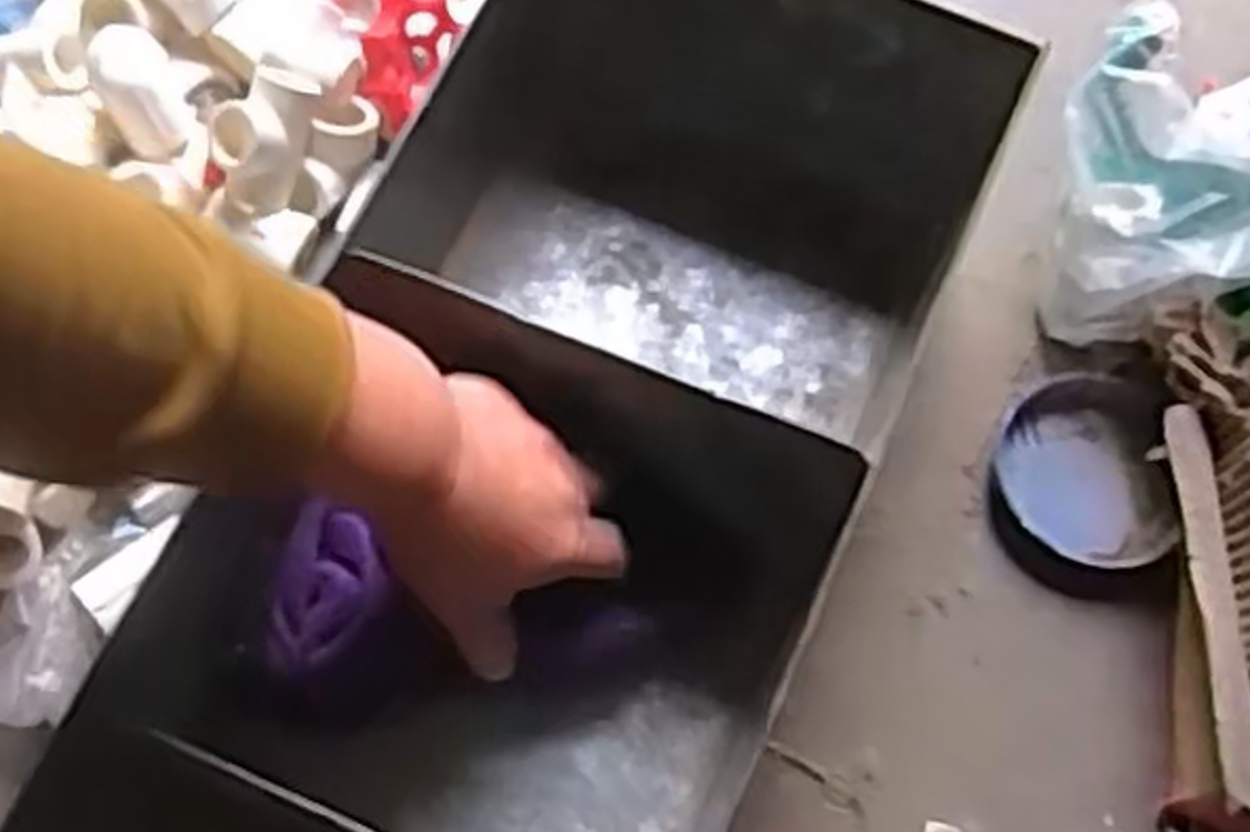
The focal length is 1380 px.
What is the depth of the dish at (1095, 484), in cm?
58.3
